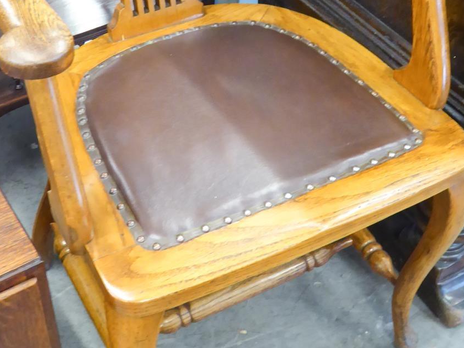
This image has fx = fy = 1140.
Along its longest axis, the leather seat cushion measures 0.44 m.
In this image, the depth of the leather seat cushion is roughly 1.58 m.
